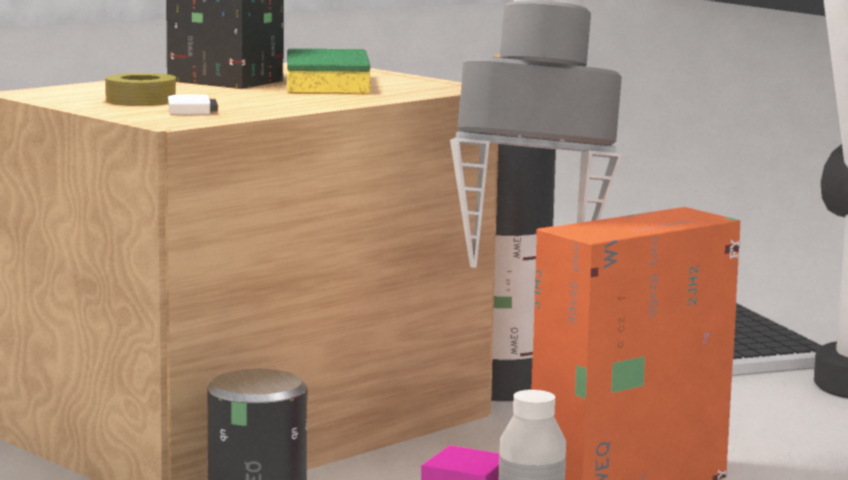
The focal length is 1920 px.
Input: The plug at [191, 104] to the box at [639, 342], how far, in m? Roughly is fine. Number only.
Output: 0.4
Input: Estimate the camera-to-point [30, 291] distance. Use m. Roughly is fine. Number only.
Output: 1.6
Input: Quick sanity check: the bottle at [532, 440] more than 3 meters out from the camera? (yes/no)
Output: no
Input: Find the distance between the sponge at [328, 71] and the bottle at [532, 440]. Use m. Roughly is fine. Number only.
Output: 0.4
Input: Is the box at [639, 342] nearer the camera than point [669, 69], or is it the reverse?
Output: box at [639, 342]
